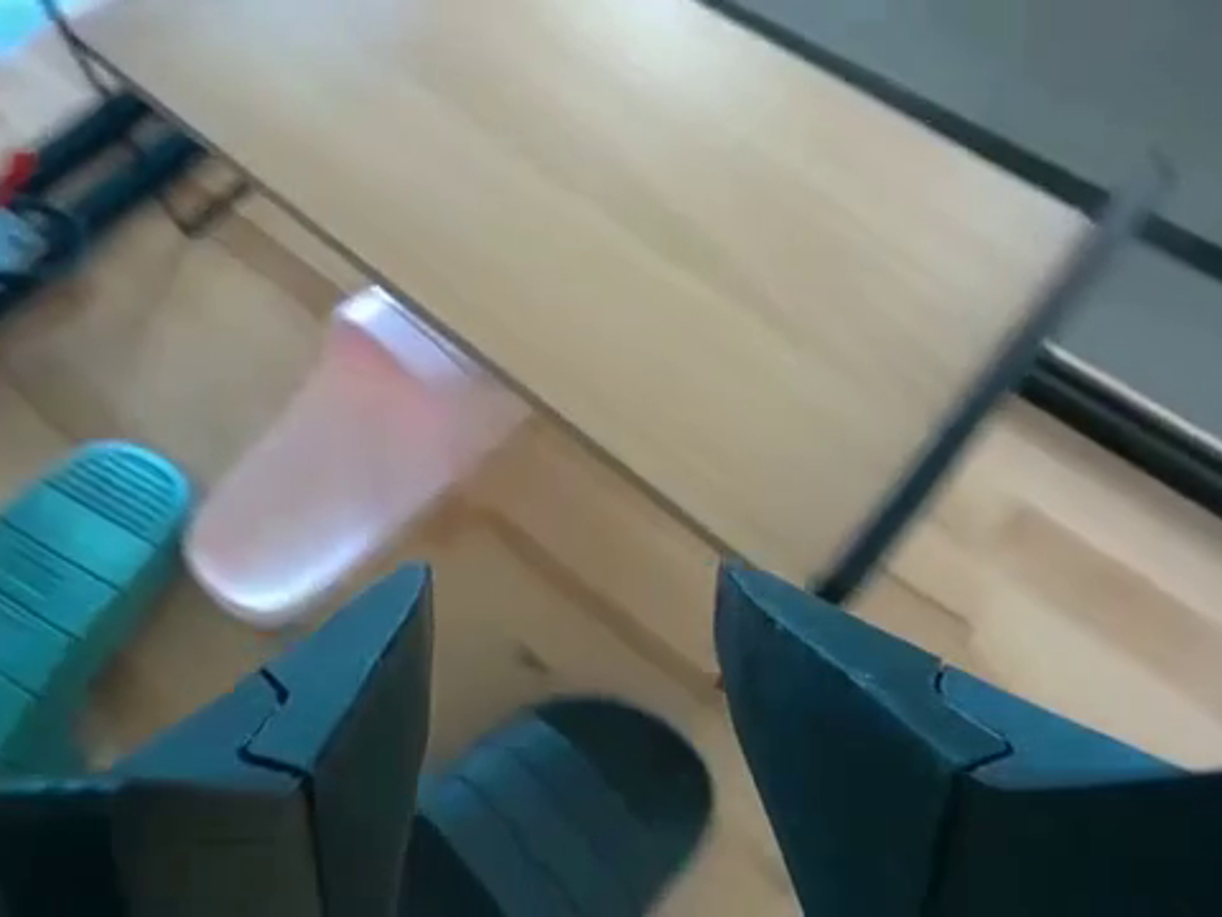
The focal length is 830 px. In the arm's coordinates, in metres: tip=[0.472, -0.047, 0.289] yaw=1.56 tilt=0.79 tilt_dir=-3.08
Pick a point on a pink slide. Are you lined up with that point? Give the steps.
Pink slide: pixel (355, 459)
Spot straight below the gripper: (588, 754)
Error right in the image ~ -0.116 m
Error up in the image ~ 0.149 m
Image right, in the arm's axes = (cos(yaw), sin(yaw)) = (cos(1.56), sin(1.56)) = (0.011, 1.000)
Image up, in the arm's axes = (-sin(yaw), cos(yaw)) = (-1.000, 0.011)
Move = error right * image right + error up * image up = -0.116 * (0.011, 1.000) + 0.149 * (-1.000, 0.011) = (-0.150, -0.114) m
Target = tip + move = (0.472, -0.047) + (-0.150, -0.114) = (0.322, -0.161) m
Distance to move = sqrt((-0.150)**2 + (-0.114)**2) = 0.188 m
Lined up (within 0.02 m)? 0.188 >= 0.02, so no
